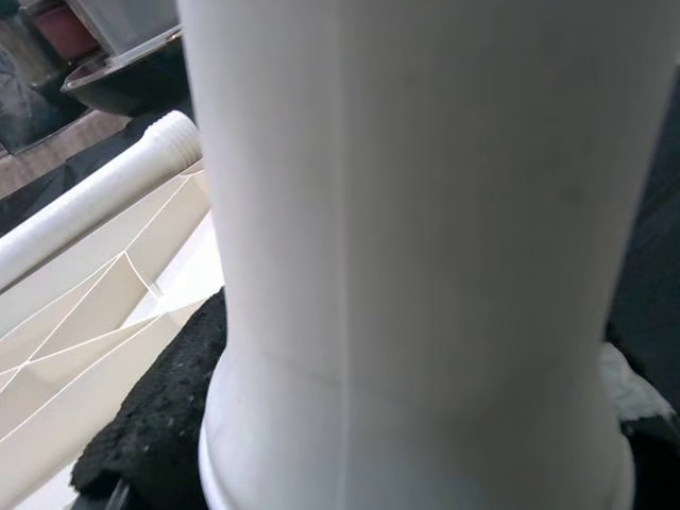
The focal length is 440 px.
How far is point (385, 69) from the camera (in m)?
0.040
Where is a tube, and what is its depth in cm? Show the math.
Position in the image: (168, 148)
Endpoints: (81, 182), (106, 219)
Size in pixels = √((106 - 81)² + (219 - 182)²) = 45 px
Physical size ≈ 3.4 cm
Distance from the camera = focal length · physical size / size in pixels = 440 · 3.4 / 45 = 33.2 cm
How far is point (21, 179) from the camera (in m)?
0.908
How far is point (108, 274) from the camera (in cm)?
29.0
